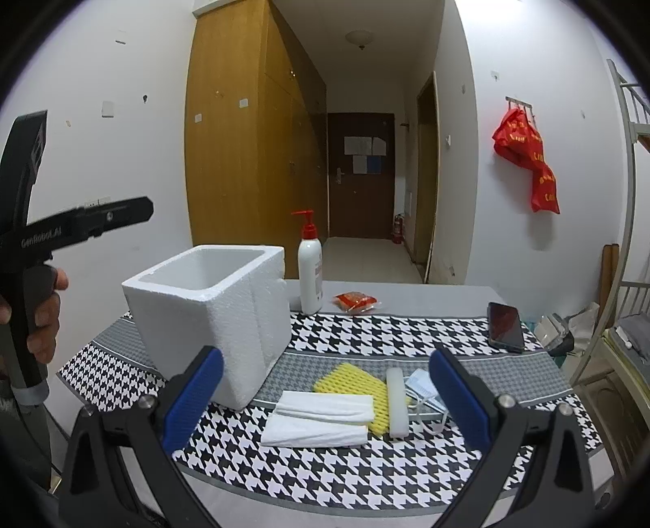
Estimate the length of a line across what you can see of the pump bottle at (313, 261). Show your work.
Real size ≈ 4.6 cm
Opposite edges: (298, 262), (322, 261)
Apparent size = sqrt((322 - 298)^2 + (262 - 261)^2) = 24 px
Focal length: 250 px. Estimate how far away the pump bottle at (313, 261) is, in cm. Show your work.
Depth = focal length * real size / apparent size = 250 * 4.6 / 24 = 47.9 cm
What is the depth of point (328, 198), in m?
3.827
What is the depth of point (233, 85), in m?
1.162
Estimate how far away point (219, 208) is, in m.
1.513
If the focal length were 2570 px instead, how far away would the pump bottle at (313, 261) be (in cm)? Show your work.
Depth = focal length * real size / apparent size = 2570 * 4.6 / 24 = 492.6 cm
